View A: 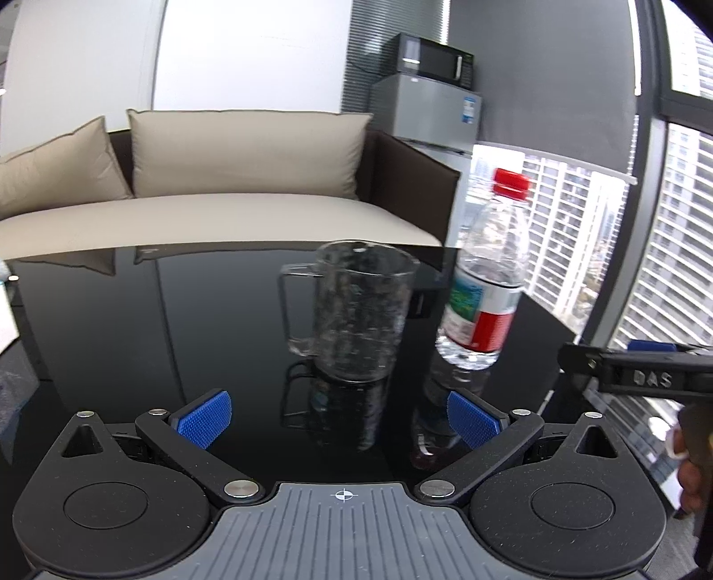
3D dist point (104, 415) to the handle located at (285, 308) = 0.255 meters
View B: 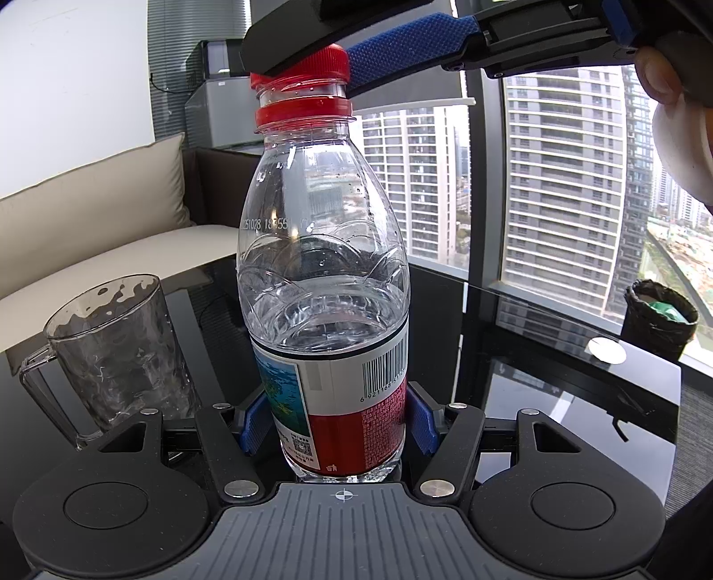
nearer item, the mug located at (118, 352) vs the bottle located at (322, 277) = the bottle
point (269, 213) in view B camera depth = 0.097 meters
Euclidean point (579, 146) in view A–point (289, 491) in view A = 1.585 meters
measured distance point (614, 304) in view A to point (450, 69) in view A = 1.531 meters
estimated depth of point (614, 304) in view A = 1.029 meters
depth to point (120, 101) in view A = 1.148 meters
